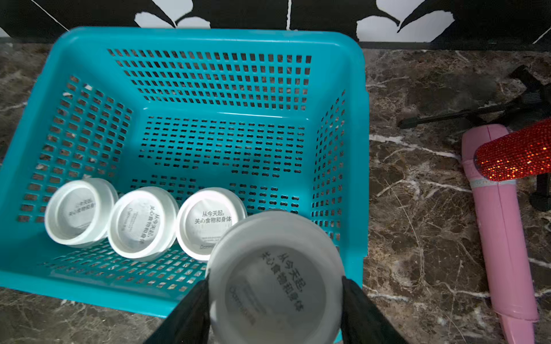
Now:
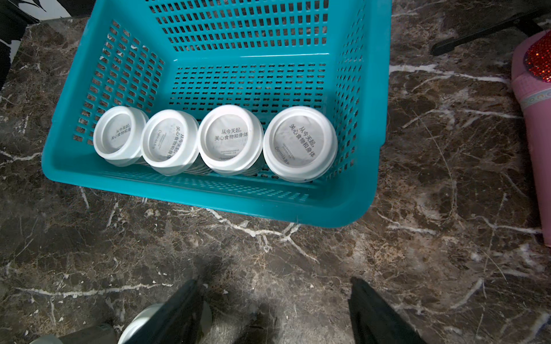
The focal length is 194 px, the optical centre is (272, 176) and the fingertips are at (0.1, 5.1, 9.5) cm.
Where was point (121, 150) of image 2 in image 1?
[82, 236]
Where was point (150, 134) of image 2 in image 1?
[119, 215]
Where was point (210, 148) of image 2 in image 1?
[189, 234]
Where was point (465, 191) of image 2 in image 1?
[430, 258]
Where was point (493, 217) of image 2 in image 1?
[453, 283]
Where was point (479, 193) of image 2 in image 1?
[441, 260]
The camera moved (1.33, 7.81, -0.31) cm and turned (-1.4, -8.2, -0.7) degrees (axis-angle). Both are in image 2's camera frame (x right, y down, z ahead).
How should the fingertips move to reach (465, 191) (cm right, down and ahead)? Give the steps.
In image 1: (430, 258)
Lens distortion: small
Without the rotation = (430, 258) rotated by (1.4, 8.2, 0.7) degrees = (479, 266)
Parallax in y = 266 − 191 = 75 px
Pixels from centre = 266 − 176 = 90 px
Depth = (focal length × move down − pixels from centre × move ahead) / parallax = (194 × 7.81 − 90 × (-0.31)) / 75 = (1515.14 − (-27.9)) / 75 = 1543.04 / 75 = 20.6 cm
Right of the camera = (x − centre x) × depth / focal length = (465 − 272) × 20.6 / 194 = 20.5 cm
Down from the camera = (y − centre y) × depth / focal length = (191 − 176) × 20.6 / 194 = 1.6 cm
Offset = (right, down, depth) − fingertips = (20.5, 1.6, 20.6) − (0.1, 5.1, 9.5) = (20.4, -3.5, 11.1) cm
If I closed now, would that point be between the fingertips? no
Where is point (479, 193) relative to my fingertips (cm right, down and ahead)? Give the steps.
In image 1: (441, 260)
Lens distortion: small
Without the rotation = (441, 260) rotated by (1.4, 8.2, 0.7) degrees = (493, 269)
Parallax in y = 269 − 193 = 76 px
Pixels from centre = 269 − 176 = 93 px
Depth = (focal length × move down − pixels from centre × move ahead) / parallax = (194 × 7.81 − 93 × (-0.31)) / 76 = (1515.14 − (-28.83)) / 76 = 1543.97 / 76 = 20.3 cm
Right of the camera ≈ 21.8 cm
Down from the camera ≈ 1.6 cm
Offset = (right, down, depth) − fingertips = (21.8, 1.6, 20.3) − (0.1, 5.1, 9.5) = (21.7, -3.5, 10.8) cm
If I closed now, would that point be between the fingertips? no
